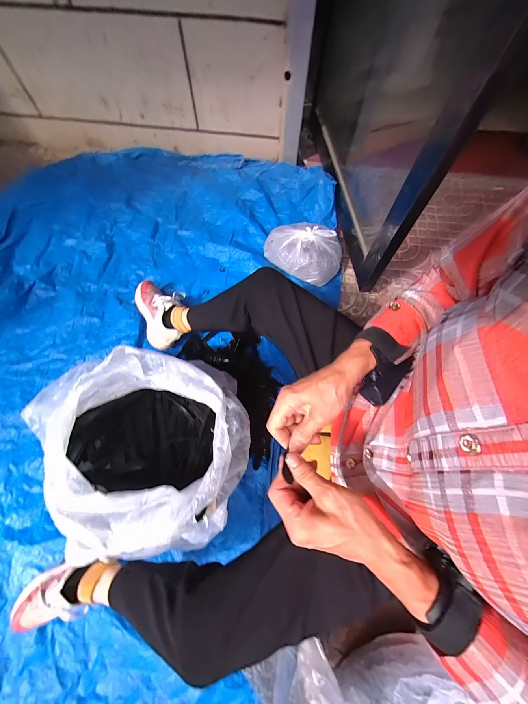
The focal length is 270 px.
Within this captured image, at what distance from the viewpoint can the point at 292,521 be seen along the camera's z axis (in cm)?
23.9

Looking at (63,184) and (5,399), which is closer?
(5,399)

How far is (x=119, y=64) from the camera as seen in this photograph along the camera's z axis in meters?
0.91

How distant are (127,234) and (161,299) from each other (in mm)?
412

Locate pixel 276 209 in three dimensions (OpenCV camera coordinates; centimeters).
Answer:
(5.3, -59.3, 111.0)

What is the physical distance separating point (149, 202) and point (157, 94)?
374 millimetres

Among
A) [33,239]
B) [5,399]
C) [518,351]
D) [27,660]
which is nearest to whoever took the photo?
[518,351]

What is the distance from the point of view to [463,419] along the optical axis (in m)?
0.18

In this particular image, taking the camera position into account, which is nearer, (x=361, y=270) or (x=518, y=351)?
(x=518, y=351)

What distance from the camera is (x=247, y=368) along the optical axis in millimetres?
820

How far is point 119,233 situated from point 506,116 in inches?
66.28

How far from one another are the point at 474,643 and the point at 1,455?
106.3cm

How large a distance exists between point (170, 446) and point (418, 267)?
1.07 metres

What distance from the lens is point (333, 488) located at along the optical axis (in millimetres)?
246

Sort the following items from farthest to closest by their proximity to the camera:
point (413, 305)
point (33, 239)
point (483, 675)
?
point (33, 239) > point (413, 305) > point (483, 675)

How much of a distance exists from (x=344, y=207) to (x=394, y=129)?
1.971ft

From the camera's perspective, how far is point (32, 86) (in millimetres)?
986

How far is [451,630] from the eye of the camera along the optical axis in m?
0.20

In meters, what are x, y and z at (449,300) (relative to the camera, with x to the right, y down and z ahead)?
(0.220, -0.061, 0.315)

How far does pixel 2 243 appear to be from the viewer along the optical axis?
3.086 ft

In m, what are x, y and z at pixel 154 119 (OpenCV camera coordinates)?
(-0.445, -0.943, 1.076)

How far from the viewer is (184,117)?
1.06 metres

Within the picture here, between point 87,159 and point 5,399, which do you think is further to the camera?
point 87,159
